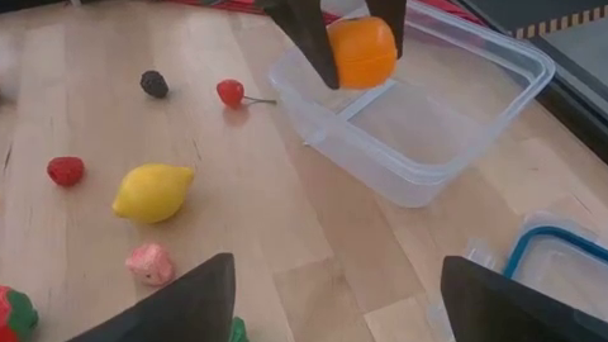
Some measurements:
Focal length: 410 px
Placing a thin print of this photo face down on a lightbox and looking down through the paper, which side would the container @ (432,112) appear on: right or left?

left

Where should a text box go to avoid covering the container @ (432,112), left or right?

left

